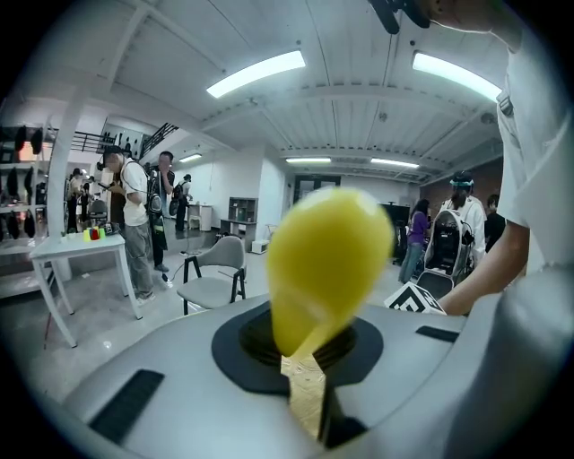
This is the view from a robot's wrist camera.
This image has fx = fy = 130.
Would you say pixel (x=213, y=142) sits under 5.6 metres away from the camera? Return a boolean.
True
what is the distance from camera to pixel (x=384, y=178) minus the distance to pixel (x=326, y=127)
Report lengths in metres.
1.8 metres.
Estimate how far from the lens pixel (x=252, y=287) is. Report lengths in metres.
1.8 metres.
